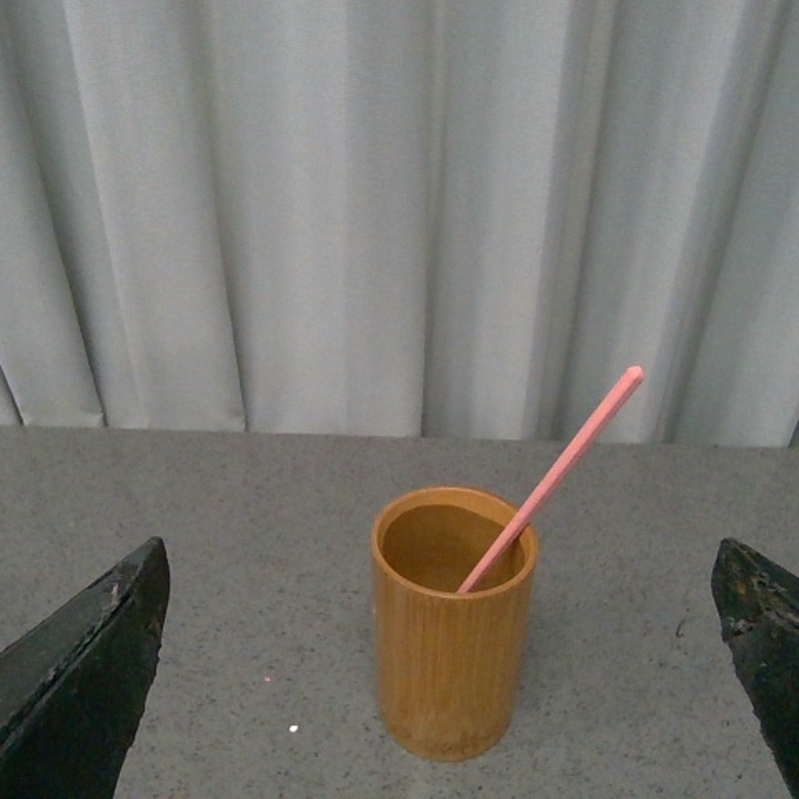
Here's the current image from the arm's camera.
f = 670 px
gripper tip distance to the cup (mm) = 233
